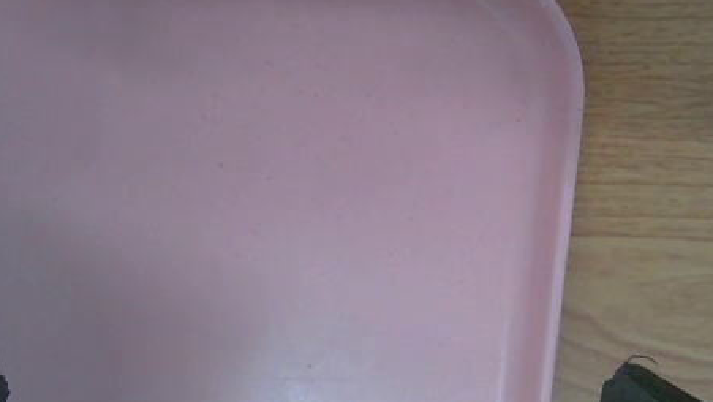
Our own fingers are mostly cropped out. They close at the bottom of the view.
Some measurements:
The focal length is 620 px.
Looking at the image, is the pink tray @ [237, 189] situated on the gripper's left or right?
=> left
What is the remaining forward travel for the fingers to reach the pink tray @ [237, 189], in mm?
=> 67
